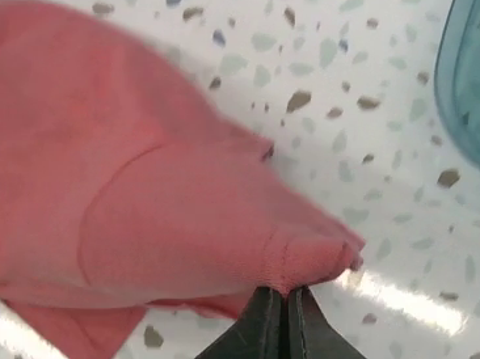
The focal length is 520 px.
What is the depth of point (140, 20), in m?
0.459
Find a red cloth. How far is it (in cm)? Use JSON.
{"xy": [45, 165], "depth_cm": 37.2}
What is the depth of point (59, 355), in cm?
41.7
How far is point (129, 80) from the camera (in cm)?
37.6
